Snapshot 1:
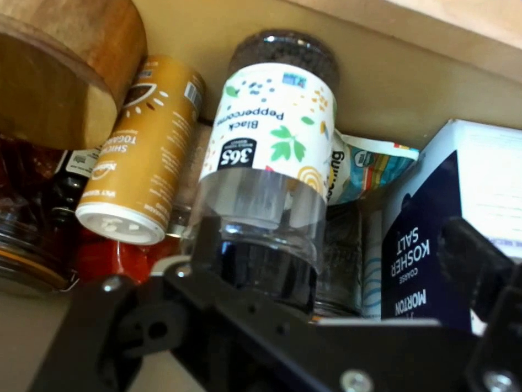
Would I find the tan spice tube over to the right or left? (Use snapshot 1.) left
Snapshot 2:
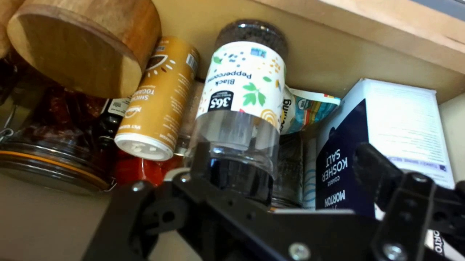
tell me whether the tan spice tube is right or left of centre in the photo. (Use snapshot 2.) left
